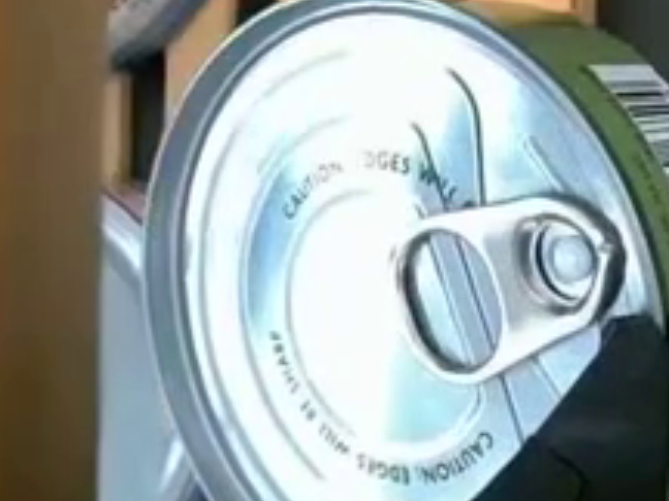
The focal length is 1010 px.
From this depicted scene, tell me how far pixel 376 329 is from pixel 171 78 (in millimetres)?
118

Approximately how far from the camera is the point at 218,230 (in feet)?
0.47

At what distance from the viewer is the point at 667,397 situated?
0.09 meters

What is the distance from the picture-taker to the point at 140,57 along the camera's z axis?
0.24m

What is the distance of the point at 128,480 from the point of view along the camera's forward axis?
0.662ft

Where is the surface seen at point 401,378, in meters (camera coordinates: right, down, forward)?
(0.009, 0.017, 0.132)

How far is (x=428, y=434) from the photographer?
131mm

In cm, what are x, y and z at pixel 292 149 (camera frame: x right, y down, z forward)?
(-0.5, -1.3, 13.7)

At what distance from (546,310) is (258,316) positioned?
0.04 metres

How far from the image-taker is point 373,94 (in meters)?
0.13

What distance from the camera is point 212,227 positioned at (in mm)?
145

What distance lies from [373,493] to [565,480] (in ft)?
0.22

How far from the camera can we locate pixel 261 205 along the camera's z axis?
0.14 meters
